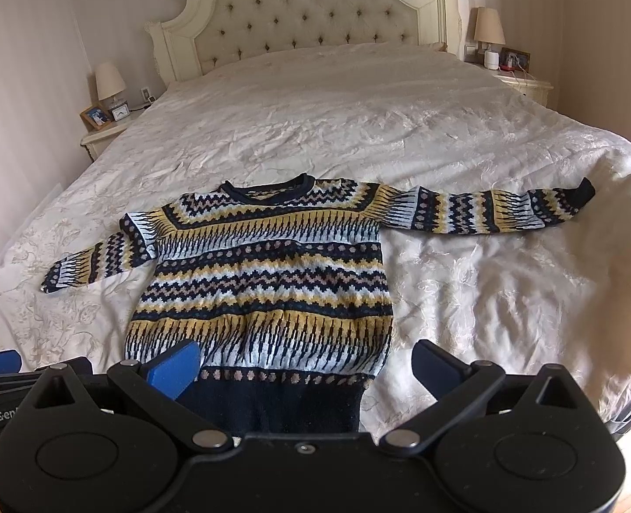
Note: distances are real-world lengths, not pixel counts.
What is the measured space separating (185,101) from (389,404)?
60.51 inches

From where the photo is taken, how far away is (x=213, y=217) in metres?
0.621

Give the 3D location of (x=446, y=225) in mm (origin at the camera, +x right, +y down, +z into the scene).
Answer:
(219, -52, 514)

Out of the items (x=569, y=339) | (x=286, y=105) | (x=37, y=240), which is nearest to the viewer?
(x=569, y=339)

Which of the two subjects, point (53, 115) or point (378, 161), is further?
point (53, 115)

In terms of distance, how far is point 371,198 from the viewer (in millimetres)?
601

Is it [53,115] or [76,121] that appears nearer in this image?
[53,115]

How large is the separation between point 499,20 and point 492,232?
186.3cm

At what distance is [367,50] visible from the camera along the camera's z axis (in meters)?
1.436

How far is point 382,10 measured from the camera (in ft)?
4.777

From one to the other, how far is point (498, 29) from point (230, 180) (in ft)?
6.268

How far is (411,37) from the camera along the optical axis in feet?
5.112

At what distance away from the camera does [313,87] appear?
1.216 m

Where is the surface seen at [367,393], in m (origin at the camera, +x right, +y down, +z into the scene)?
(0.060, 0.156, 0.348)

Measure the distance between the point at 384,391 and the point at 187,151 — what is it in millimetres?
864

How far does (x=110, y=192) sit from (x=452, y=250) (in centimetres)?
86.9

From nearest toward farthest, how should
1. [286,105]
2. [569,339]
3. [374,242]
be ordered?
[569,339] → [374,242] → [286,105]

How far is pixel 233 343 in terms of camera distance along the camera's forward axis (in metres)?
0.393

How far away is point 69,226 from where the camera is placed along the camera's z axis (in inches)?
26.44

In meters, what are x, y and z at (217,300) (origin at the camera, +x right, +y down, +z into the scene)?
(-0.142, 0.064, 0.460)

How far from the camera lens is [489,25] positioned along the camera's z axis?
1393 millimetres

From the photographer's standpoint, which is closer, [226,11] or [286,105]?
[286,105]

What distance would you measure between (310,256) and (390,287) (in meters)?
0.126
